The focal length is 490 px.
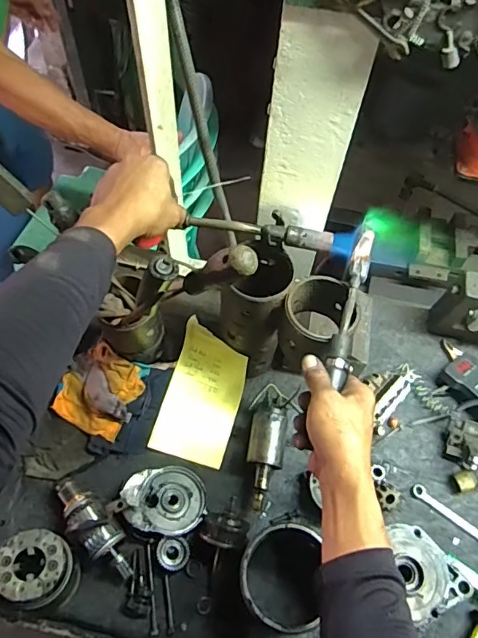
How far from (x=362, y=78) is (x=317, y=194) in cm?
22.2

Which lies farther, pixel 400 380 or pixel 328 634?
pixel 400 380

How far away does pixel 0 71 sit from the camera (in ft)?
2.71

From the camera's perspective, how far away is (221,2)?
2005mm

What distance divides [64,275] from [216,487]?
0.42m

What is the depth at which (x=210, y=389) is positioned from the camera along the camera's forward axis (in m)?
0.75

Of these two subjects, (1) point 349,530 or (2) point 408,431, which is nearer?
(1) point 349,530

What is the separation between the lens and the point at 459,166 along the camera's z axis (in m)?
0.87

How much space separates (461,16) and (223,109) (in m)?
1.81

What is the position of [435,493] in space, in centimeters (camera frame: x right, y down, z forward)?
(28.3, 25.1, 70.6)

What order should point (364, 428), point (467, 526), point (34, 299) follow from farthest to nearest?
1. point (467, 526)
2. point (364, 428)
3. point (34, 299)

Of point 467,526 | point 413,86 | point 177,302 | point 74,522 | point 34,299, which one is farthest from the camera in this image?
point 413,86

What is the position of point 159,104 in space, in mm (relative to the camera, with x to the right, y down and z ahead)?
(-89, -239, 547)

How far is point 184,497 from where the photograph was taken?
675 mm

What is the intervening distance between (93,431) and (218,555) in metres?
0.25

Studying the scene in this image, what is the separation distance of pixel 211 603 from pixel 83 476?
0.794ft

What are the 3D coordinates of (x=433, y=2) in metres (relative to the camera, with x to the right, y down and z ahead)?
(0.216, -0.351, 0.544)

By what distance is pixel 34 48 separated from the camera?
6.574 feet

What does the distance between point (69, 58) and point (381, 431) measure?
1.93m

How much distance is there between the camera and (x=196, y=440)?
72.8 cm

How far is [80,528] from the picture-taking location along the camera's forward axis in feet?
2.03

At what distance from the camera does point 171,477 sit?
0.68 metres
